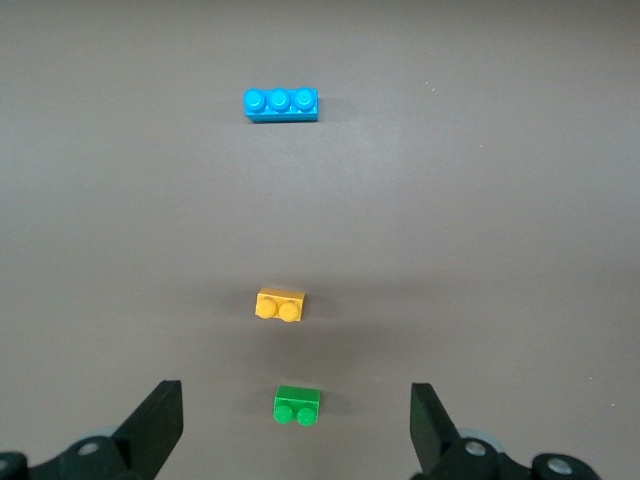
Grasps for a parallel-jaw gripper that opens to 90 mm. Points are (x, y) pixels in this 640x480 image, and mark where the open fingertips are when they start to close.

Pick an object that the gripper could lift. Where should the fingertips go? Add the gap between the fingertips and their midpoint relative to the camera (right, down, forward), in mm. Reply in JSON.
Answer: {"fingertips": [[266, 401], [328, 407]], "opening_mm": 89, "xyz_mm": [-37, 231, 559]}

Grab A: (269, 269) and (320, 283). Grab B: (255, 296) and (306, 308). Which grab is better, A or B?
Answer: B

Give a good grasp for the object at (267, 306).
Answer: [[279, 320], [283, 285]]

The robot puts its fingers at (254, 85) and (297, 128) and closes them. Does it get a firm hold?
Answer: No

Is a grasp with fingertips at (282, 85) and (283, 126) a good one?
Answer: Yes

